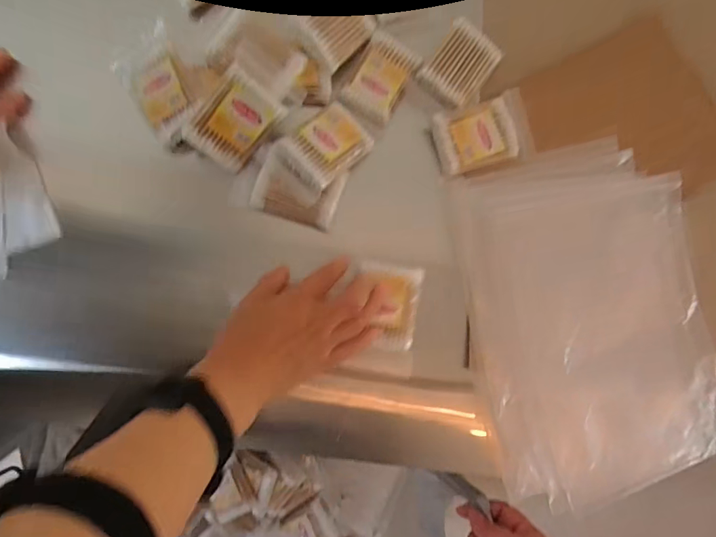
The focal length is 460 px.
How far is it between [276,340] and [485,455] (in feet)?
0.727

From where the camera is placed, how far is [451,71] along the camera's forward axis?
1.415 ft

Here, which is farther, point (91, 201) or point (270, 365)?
point (91, 201)

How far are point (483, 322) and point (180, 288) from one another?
452mm

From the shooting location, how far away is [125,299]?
0.603 meters

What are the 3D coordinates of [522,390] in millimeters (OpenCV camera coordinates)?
(148, 110, 413)

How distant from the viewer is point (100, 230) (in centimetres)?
57.4

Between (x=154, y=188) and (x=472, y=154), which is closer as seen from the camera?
(x=472, y=154)

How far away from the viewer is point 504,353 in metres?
0.414

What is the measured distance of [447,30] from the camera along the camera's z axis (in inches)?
17.14

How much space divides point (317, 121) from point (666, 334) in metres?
0.386

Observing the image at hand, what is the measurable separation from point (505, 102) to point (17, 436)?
0.544m

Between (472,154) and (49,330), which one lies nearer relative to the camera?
(472,154)

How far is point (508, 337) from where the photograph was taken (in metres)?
0.414

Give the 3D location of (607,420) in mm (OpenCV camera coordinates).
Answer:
(231, 140, 424)

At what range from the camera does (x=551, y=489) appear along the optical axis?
1.310 feet

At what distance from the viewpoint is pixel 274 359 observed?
1.103ft

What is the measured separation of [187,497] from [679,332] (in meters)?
0.448

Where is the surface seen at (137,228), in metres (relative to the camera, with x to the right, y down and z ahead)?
(-0.297, -0.054, 0.616)

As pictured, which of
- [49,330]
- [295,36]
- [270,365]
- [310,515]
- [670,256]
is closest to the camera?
[270,365]

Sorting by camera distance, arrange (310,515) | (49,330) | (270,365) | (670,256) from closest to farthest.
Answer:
(270,365), (670,256), (49,330), (310,515)

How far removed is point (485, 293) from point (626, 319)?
0.140 metres

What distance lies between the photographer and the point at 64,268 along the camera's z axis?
1.745 feet
